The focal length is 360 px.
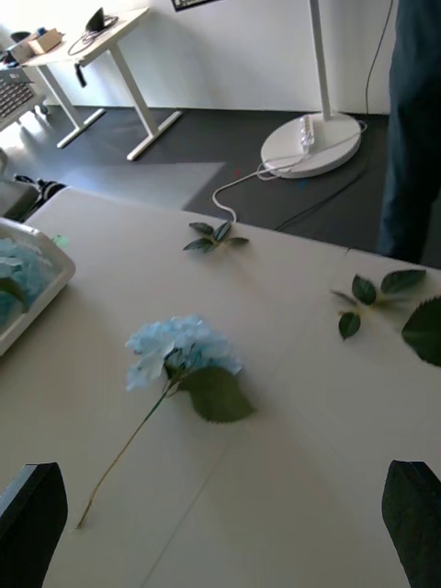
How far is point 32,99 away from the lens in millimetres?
4067

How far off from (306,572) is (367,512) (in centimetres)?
8.8

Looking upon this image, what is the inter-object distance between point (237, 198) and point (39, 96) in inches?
133.48

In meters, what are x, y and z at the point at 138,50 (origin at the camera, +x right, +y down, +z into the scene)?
(-0.584, -1.840, 2.688)

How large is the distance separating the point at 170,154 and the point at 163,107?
735 millimetres

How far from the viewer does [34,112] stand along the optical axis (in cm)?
448.2

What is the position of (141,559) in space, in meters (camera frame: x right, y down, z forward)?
(-0.089, 0.312, 0.422)

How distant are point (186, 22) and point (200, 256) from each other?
2283 millimetres

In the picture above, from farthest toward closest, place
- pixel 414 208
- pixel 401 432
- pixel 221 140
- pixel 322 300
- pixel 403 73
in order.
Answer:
1. pixel 221 140
2. pixel 414 208
3. pixel 403 73
4. pixel 322 300
5. pixel 401 432

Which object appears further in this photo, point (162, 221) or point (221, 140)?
point (221, 140)

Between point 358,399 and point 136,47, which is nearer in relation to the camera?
point 358,399

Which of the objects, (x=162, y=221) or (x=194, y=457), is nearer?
(x=194, y=457)

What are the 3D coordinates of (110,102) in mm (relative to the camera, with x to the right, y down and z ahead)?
(-1018, -1869, 3468)

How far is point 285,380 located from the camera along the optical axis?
0.494 metres

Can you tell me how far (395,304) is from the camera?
0.505 meters

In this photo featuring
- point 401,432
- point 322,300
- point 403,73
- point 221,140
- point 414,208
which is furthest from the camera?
point 221,140

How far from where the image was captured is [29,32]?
3.027m

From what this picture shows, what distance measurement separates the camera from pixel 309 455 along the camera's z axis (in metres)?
0.428

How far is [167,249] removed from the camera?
750 mm

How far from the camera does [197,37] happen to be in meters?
2.303

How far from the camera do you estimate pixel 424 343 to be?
451 millimetres

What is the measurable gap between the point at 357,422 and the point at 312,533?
0.433 ft

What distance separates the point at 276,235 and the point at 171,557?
512 millimetres
